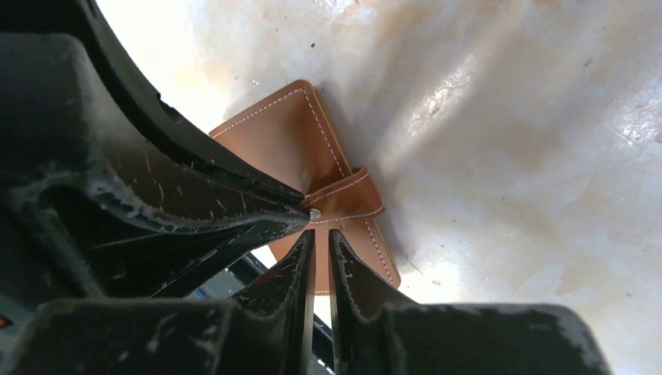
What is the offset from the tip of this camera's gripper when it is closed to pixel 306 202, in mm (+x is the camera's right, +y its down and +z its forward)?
(-7, -15, 0)

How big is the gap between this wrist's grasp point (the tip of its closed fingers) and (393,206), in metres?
0.035

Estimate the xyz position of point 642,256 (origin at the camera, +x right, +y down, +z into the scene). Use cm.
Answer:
(10.2, 2.2, 11.0)

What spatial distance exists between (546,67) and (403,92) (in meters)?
0.047

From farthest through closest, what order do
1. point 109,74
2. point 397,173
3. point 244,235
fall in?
1. point 397,173
2. point 244,235
3. point 109,74

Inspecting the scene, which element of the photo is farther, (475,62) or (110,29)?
(475,62)

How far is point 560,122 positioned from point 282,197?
0.099 m

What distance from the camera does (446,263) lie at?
0.498ft

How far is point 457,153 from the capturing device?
0.419ft

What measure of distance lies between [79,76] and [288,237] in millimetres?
149

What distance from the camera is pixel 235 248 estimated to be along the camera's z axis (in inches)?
4.91

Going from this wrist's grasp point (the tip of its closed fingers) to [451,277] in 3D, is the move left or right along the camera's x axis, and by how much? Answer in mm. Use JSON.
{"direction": "right", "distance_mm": 59}

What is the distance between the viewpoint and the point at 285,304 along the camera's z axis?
7.3 cm

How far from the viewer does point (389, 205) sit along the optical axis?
15.5 cm

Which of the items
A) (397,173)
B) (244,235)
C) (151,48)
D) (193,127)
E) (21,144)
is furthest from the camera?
(151,48)

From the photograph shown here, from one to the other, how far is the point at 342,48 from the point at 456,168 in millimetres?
65

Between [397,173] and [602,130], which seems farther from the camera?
[397,173]

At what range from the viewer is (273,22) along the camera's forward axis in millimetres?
146

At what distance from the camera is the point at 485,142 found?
121mm

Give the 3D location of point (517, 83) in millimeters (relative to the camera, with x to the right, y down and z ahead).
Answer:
(60, -34, 108)

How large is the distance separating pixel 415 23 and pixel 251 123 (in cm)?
8.6

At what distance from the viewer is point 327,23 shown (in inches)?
5.24

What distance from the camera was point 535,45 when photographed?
101 mm

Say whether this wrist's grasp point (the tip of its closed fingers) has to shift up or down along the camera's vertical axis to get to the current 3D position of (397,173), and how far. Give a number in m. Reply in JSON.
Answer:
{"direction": "up", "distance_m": 0.028}

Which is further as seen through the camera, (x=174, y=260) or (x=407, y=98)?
(x=407, y=98)

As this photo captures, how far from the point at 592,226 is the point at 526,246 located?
0.023 m

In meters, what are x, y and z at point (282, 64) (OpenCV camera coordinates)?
(-0.022, -0.057, 0.153)
